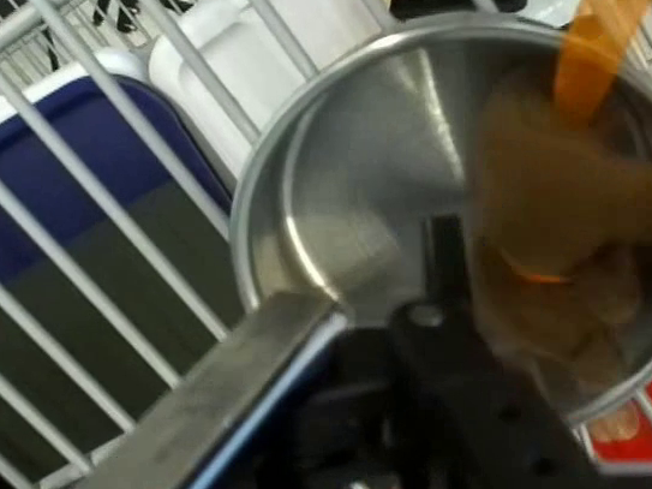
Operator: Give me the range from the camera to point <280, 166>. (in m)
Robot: 0.174 metres
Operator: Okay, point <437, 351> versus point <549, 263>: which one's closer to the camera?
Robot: Point <437, 351>
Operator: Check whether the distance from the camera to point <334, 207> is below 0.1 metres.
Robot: No
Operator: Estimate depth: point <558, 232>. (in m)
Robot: 0.166 metres
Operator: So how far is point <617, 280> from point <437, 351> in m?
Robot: 0.066 metres
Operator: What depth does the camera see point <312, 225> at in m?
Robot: 0.185 metres
